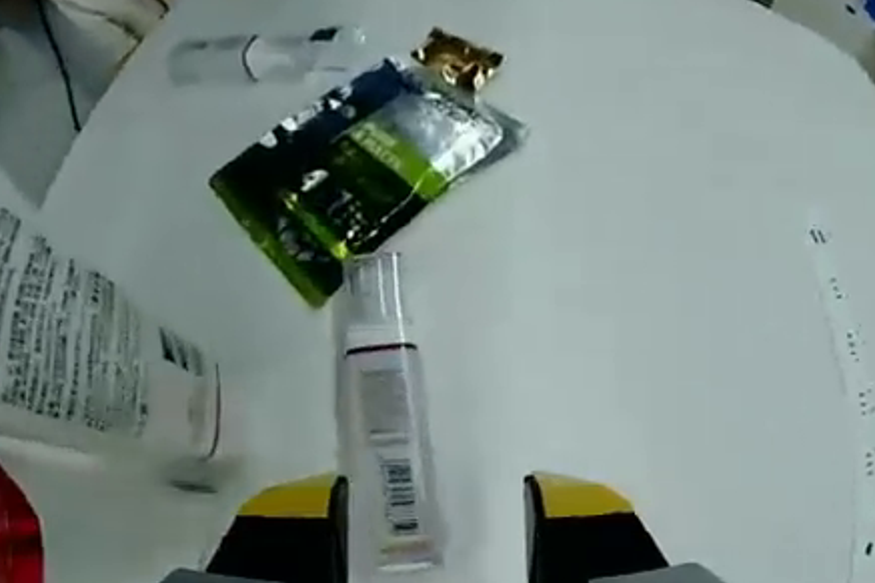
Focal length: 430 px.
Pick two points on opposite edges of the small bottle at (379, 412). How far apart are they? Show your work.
Physical size ≈ 2.9 cm
Edge pixels: (344, 415), (424, 409)
Size in the image = sqrt((424 - 344)^2 + (415 - 409)^2) = 80 px
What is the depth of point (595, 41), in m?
0.30
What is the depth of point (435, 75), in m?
0.26
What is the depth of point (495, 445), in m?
0.17
